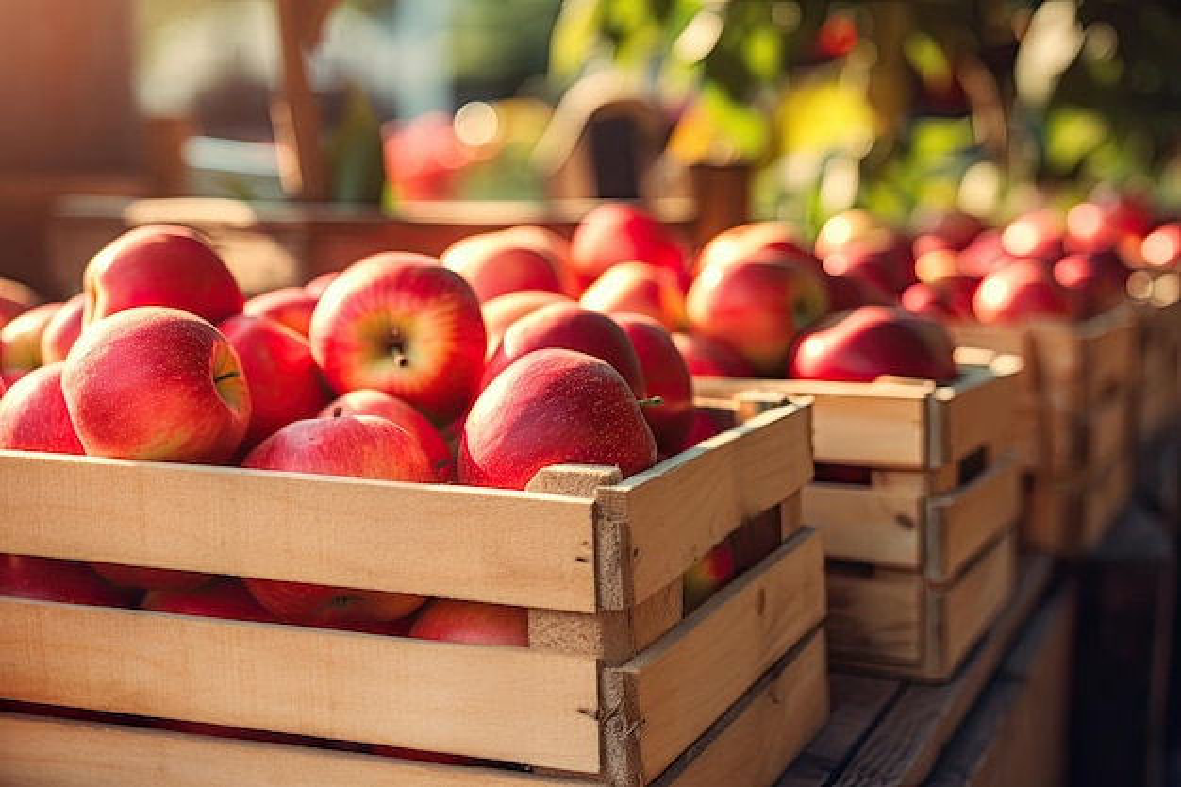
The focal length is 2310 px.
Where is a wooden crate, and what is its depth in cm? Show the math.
Location: (910, 508)
Edge pixels: (898, 380), (925, 678)
Apparent span = √((925 - 898)² + (678 - 380)²) = 299 px
Physical span ≈ 15.7 cm
Distance = focal length × physical span / apparent span = 2310 × 15.7 / 299 = 121.3 cm
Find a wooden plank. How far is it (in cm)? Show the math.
Location: (721, 650)
Edge pixels: (638, 753), (821, 548)
Apparent span = √((821 - 638)² + (753 - 548)²) = 275 px
Physical span ≈ 11.7 cm
Distance = focal length × physical span / apparent span = 2310 × 11.7 / 275 = 98.3 cm
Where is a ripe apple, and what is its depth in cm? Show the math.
Location: (349, 461)
Edge pixels: (325, 625), (349, 416)
Apparent span = √((349 - 325)² + (625 - 416)²) = 210 px
Physical span ≈ 8.7 cm
Distance = focal length × physical span / apparent span = 2310 × 8.7 / 210 = 95.7 cm
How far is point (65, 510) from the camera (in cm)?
95.4
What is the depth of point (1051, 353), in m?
1.536
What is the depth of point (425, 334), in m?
1.056
